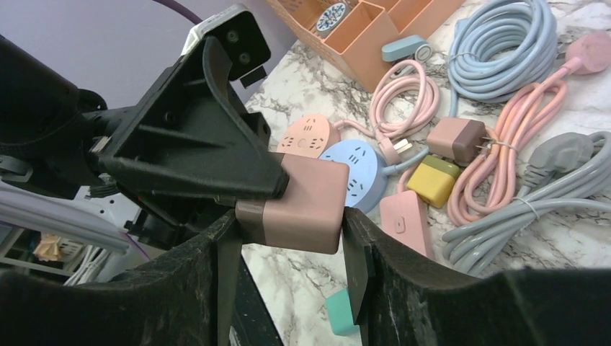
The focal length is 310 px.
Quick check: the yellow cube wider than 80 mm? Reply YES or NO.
NO
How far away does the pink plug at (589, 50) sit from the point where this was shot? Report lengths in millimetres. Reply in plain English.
The range from the camera to the pink plug at (589, 50) is 287 mm.
